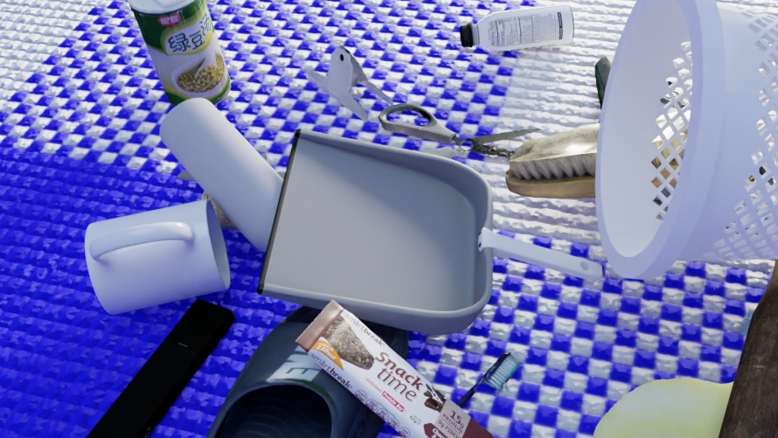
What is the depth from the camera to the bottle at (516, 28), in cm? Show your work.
Edges: (460, 36), (574, 23)
True span parallel to the image plane ≈ 11.9 cm
Span in the image = √((574 - 460)² + (36 - 23)²) = 115 px
Focal length ≈ 800 px
Distance from the camera = focal length × true span / span in the image = 800 × 11.9 / 115 = 82.8 cm
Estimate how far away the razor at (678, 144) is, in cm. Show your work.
Edges: (674, 77), (674, 170)
True span parallel to the image plane ≈ 8.6 cm
Span in the image = 170 - 77 = 93 px
Distance from the camera = focal length × true span / span in the image = 800 × 8.6 / 93 = 74.0 cm
